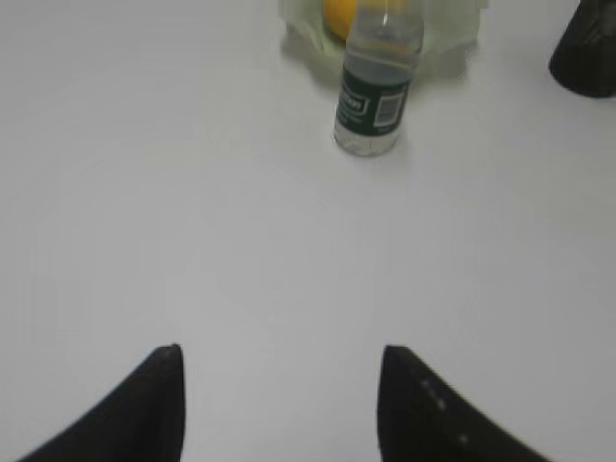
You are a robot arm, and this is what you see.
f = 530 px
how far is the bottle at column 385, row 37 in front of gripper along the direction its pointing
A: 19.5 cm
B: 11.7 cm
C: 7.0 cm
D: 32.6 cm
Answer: D
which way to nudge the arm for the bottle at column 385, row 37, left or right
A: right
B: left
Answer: A
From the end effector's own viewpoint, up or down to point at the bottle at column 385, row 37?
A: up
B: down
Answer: A
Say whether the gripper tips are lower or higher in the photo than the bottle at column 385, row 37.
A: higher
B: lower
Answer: B
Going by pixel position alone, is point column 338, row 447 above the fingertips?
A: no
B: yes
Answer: A
